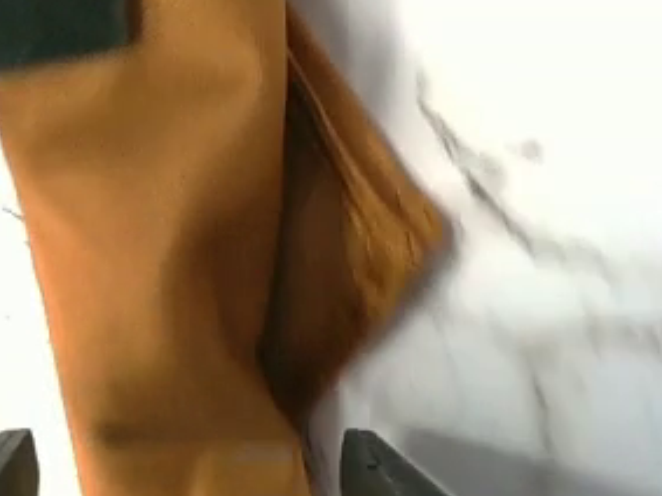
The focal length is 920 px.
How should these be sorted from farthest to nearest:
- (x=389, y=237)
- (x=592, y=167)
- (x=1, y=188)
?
(x=1, y=188), (x=389, y=237), (x=592, y=167)

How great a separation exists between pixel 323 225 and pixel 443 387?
3.1 cm

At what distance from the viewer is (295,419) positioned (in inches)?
6.42

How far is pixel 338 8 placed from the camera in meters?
0.13

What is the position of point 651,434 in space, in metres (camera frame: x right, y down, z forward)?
(0.040, 0.024, 0.119)

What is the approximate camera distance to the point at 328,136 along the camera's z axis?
0.14 metres

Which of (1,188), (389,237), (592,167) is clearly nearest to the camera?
(592,167)

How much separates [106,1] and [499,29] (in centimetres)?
4.8

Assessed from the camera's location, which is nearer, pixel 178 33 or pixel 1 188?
pixel 178 33

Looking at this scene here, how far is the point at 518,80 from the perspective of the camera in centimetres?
11.7

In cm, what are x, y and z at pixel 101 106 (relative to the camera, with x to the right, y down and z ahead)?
(-3.2, -2.0, 12.6)

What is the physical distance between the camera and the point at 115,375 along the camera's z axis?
143 millimetres

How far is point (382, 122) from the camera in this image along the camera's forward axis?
134 mm

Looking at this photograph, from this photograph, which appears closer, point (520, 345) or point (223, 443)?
point (520, 345)

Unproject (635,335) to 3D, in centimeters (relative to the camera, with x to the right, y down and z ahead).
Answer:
(3.7, 1.1, 11.6)

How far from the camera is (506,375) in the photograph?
13.2 cm

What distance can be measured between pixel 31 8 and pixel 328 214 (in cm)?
5.3

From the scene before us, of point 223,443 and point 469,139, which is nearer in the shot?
point 469,139

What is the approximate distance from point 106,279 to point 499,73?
2.49 inches

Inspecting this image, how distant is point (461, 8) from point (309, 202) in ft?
0.12

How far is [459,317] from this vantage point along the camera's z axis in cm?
13.5

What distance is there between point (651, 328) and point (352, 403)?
0.06 meters

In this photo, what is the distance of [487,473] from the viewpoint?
14.1cm
